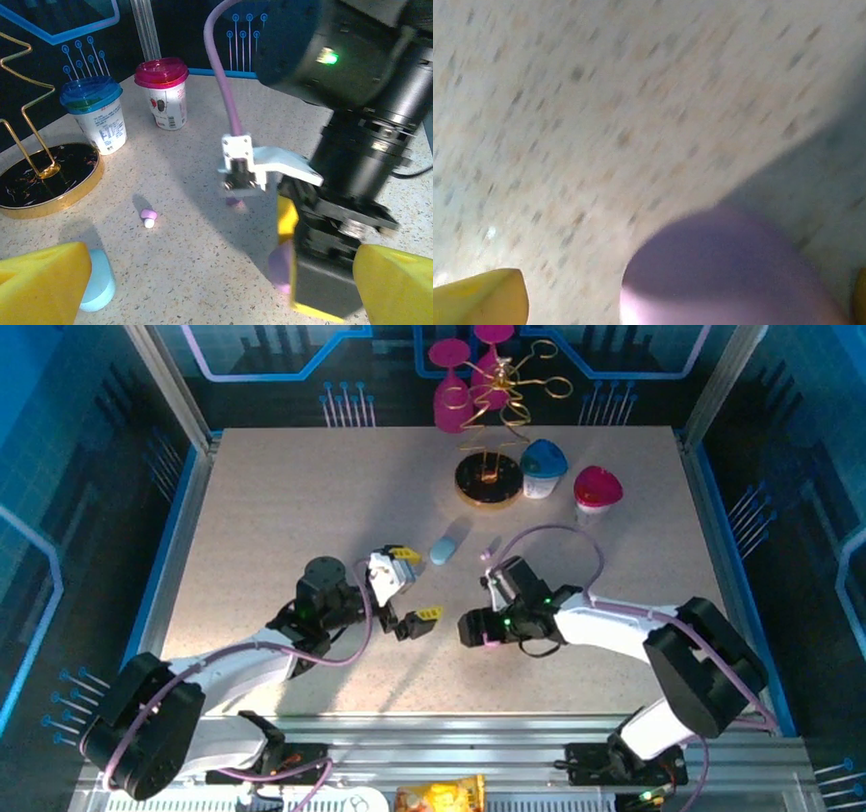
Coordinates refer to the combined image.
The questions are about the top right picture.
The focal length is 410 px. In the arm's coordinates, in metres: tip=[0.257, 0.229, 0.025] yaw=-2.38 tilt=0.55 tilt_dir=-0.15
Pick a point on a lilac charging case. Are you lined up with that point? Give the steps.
Lilac charging case: pixel (734, 300)
Going straight down, the gripper lands at: (689, 289)
Offset right in the picture ≈ 0.013 m
Offset up in the picture ≈ 0.004 m
Picture right, in the arm's axes = (cos(yaw), sin(yaw)) = (cos(-2.38), sin(-2.38)) = (-0.724, -0.690)
Picture up, in the arm's axes = (-sin(yaw), cos(yaw)) = (0.690, -0.724)
Move = offset right · picture right + offset up · picture up = 0.013 · (-0.724, -0.690) + 0.004 · (0.690, -0.724) = (-0.007, -0.012) m
Target = tip + move = (0.257, 0.229) + (-0.007, -0.012) = (0.250, 0.217) m
Length of the move = √((-0.007)² + (-0.012)²) = 0.014 m
Lined up (within 0.02 m)? 0.014 < 0.02, so yes
